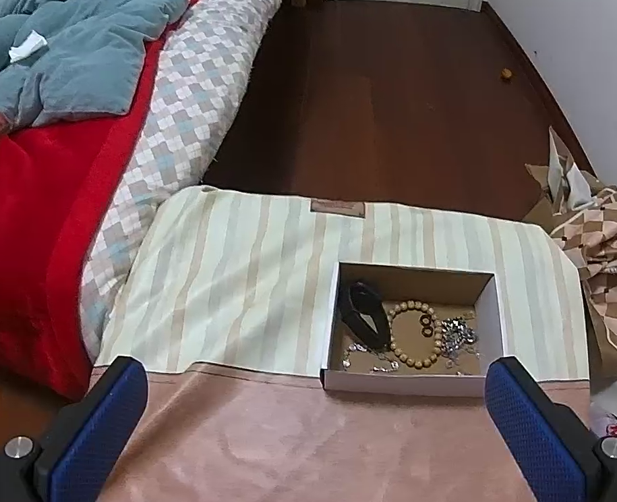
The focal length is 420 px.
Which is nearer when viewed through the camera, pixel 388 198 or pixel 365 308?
pixel 365 308

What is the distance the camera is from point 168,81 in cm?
71.0

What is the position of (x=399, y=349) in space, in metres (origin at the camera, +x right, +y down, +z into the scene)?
(0.099, 0.108, 0.437)

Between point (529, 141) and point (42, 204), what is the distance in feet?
4.802

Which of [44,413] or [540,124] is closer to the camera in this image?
[44,413]

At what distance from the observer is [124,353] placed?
0.436 metres

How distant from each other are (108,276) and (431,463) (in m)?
0.438

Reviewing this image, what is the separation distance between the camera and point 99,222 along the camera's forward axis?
50.7 cm

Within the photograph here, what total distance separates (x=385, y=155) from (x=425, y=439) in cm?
101.8

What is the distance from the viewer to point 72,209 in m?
0.499

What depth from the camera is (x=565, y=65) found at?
1.215m

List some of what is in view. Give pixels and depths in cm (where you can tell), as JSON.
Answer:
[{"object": "open cardboard box", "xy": [497, 320], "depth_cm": 39.0}, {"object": "cloth-covered table", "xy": [311, 488], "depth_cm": 36.0}, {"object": "wooden bead bracelet", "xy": [394, 344]}, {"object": "black wristband", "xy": [365, 313], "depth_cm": 46.5}]

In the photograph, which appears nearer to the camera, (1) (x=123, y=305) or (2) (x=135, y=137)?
(1) (x=123, y=305)

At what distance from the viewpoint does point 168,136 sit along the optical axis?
64.0cm

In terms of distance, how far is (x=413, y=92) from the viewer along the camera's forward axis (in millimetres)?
1467

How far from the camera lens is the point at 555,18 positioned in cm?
121.2

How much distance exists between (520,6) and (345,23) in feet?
2.877

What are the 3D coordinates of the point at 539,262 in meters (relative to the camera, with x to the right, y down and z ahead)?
(0.306, 0.017, 0.487)
